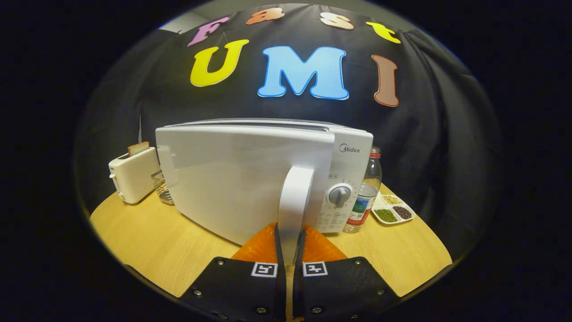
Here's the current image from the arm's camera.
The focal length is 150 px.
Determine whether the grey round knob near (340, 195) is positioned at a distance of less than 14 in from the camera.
yep

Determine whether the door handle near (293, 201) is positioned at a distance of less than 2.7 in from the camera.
nope

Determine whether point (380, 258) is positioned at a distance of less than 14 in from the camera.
yep

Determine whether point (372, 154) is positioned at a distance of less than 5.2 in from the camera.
nope

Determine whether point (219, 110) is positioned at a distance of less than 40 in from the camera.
yep

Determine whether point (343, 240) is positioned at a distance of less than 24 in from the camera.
yep

